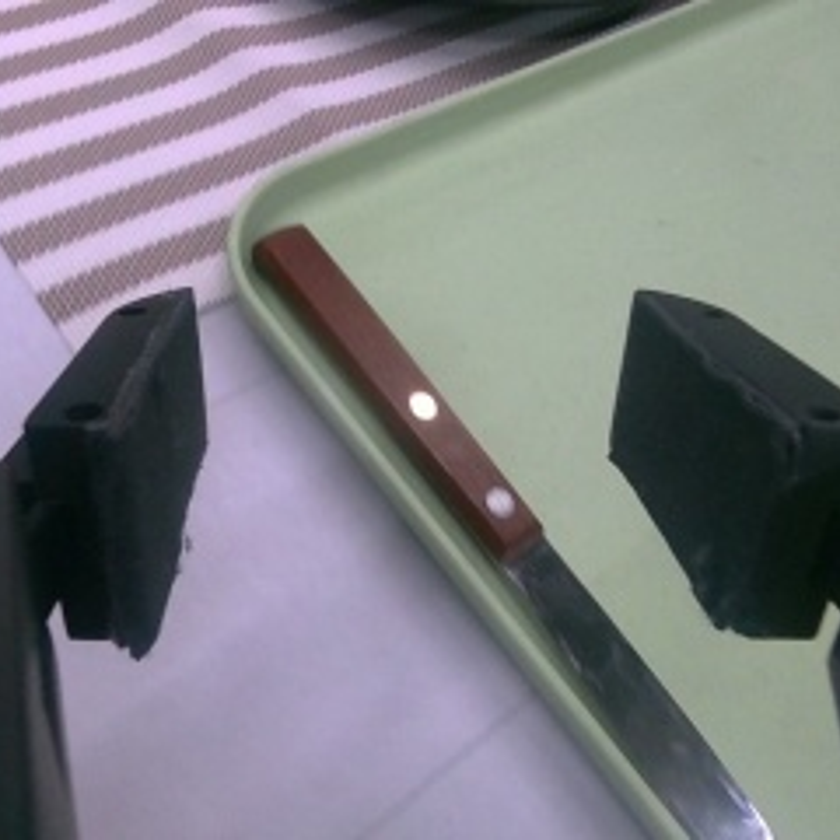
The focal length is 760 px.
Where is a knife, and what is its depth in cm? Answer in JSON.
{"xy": [666, 747], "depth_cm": 14.8}
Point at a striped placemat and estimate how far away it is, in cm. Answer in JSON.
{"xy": [113, 113], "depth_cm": 22.3}
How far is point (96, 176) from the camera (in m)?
0.209
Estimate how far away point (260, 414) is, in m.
0.177
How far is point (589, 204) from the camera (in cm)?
22.1
